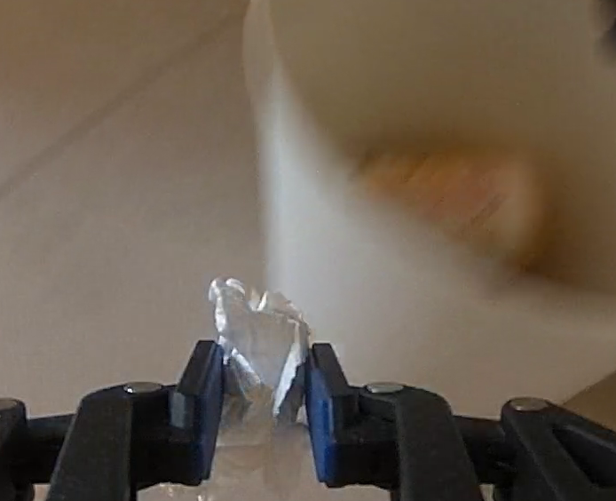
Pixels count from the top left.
What is the true 3D distance from the white bin at (523,102) to pixel (109,234)? Answer in a sentence.
In the real scene, the white bin at (523,102) and pixel (109,234) are separated by 30.6 cm, point to point.
What is the true 3D distance from pixel (138,314) to pixel (3,84)? Answer in a sentence.
In the real scene, pixel (138,314) and pixel (3,84) are separated by 26.8 cm, point to point.
What is the true 3D distance from pixel (469,149) to pixel (188,205)? Answer in a sentence.
In the real scene, pixel (469,149) and pixel (188,205) are separated by 21.1 cm, point to point.
